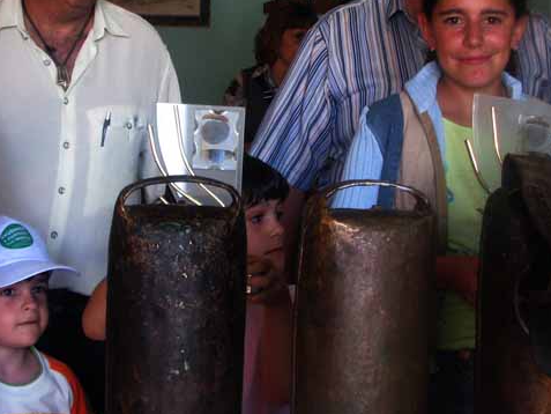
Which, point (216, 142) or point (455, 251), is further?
point (455, 251)

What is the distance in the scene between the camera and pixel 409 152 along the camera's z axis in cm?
200

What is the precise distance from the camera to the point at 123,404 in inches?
47.5

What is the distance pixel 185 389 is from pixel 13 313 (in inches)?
43.2

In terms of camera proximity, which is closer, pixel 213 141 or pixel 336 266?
pixel 336 266

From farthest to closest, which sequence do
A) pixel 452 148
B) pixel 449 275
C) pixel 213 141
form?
pixel 452 148, pixel 449 275, pixel 213 141

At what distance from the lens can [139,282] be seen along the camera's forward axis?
118 centimetres

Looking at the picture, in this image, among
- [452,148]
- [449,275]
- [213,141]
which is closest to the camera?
[213,141]

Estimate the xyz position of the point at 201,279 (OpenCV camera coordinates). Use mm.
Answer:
(-74, 71, 1179)

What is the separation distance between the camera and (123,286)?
1.19m

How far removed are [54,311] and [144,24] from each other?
27.5 inches

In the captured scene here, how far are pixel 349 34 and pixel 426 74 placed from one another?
1.45 ft

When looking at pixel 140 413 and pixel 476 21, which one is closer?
pixel 140 413

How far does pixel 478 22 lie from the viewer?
6.60ft

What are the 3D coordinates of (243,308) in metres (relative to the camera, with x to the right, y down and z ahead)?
(-0.03, 0.10, 1.23)

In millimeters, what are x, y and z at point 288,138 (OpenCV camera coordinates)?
(26, -143, 2437)

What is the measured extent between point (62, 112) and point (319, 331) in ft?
5.16

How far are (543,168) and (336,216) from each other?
0.83ft

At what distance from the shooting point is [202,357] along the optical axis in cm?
119

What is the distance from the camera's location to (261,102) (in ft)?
15.3

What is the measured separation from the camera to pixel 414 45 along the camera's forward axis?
2.49 meters

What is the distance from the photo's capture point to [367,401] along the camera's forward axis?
1197mm

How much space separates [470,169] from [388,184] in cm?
83
